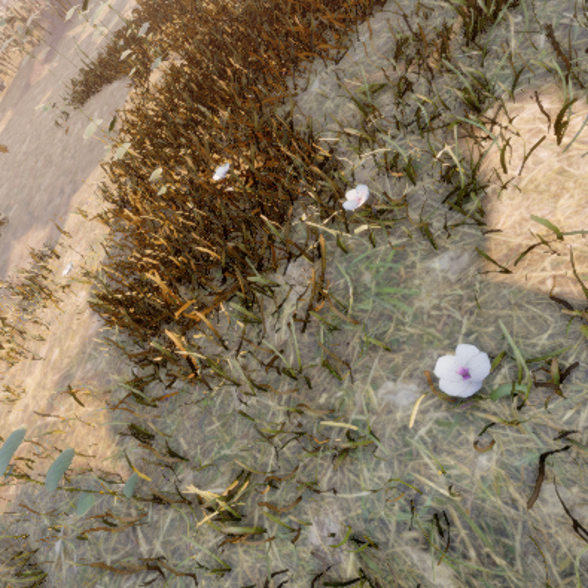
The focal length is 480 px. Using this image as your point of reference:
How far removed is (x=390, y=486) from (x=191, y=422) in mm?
1787

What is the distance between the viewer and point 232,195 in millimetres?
4857

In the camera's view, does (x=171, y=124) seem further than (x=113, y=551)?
Yes

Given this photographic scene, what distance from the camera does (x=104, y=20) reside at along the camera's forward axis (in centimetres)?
1689

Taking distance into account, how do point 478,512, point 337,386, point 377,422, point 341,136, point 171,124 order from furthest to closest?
point 171,124, point 341,136, point 337,386, point 377,422, point 478,512

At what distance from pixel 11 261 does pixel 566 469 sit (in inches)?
455

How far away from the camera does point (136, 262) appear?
5.40m

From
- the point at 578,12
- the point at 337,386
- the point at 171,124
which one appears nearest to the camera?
the point at 337,386

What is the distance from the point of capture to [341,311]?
3343 mm

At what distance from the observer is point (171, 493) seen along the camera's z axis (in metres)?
3.23

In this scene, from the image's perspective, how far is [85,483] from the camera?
161 inches

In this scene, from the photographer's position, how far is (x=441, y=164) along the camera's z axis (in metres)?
3.28

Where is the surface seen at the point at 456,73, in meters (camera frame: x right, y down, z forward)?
(1.29, -1.74, 3.75)

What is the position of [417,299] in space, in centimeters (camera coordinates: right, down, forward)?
(79, 4, 300)

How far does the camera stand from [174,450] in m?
3.66

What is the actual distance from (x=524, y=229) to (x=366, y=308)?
1082mm

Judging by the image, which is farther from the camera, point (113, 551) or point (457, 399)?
point (113, 551)

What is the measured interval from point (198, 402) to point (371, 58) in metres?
3.75

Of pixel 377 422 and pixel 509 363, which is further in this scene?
pixel 377 422

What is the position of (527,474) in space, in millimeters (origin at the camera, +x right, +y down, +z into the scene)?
(1114, 858, 2232)

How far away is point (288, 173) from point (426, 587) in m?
3.27

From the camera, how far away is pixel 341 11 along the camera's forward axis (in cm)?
590

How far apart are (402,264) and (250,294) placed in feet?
4.62
